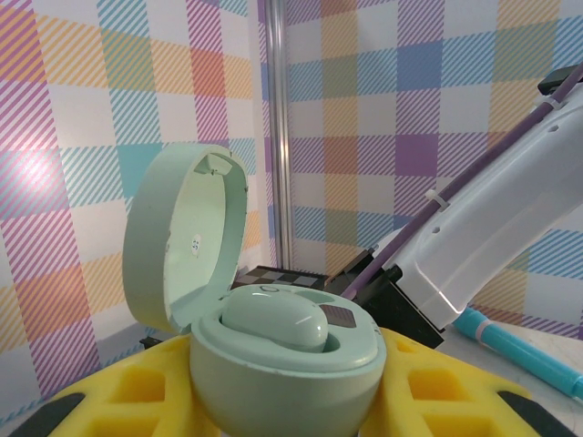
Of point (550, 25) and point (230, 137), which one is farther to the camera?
point (230, 137)

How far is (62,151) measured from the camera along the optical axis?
1.685ft

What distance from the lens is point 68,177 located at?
525 millimetres

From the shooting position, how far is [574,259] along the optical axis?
0.630 metres

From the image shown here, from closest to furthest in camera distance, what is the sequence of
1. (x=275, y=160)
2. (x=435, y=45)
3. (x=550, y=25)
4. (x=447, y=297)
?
(x=447, y=297), (x=550, y=25), (x=435, y=45), (x=275, y=160)

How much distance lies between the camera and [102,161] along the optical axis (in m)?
0.565

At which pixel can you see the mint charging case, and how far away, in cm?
(287, 369), 5.6 cm

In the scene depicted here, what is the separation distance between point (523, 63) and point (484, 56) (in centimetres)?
6.5

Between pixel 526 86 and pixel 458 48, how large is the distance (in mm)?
140

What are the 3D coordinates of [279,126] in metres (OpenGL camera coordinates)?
(-0.018, 0.234, -0.896)

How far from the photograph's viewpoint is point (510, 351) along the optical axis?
1.724 feet

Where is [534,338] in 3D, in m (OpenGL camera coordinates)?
(0.412, -0.197, -0.588)

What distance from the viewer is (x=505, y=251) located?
22.0cm

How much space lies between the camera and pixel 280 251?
38.45 inches

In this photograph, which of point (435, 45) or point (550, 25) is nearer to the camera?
point (550, 25)

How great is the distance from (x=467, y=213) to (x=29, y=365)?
1.942 ft

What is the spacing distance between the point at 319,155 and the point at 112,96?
1.573 ft

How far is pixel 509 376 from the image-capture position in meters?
0.500
